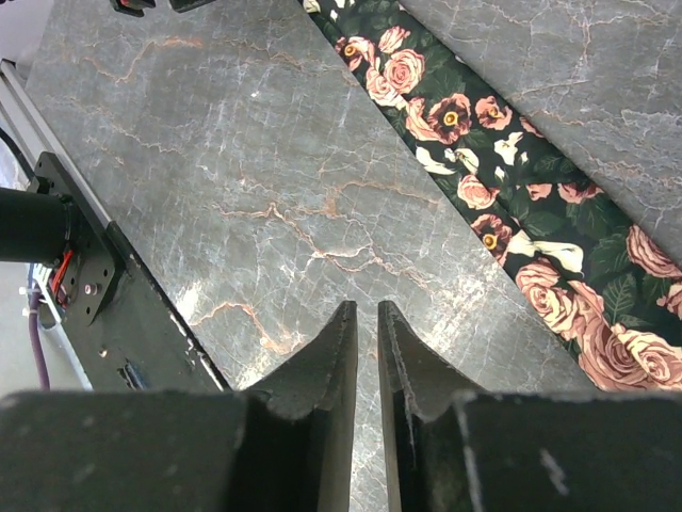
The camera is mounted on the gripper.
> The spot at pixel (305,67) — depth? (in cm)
The depth is 28.4 centimeters.
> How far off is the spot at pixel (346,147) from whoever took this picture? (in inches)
Around 10.2 inches.
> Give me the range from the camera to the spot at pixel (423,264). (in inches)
The camera is 8.9 inches from the spot at pixel (423,264).
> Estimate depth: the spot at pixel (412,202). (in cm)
23.1 centimeters or so.
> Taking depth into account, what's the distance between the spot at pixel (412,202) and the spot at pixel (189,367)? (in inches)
I get 7.9 inches.
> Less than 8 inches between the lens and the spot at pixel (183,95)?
no
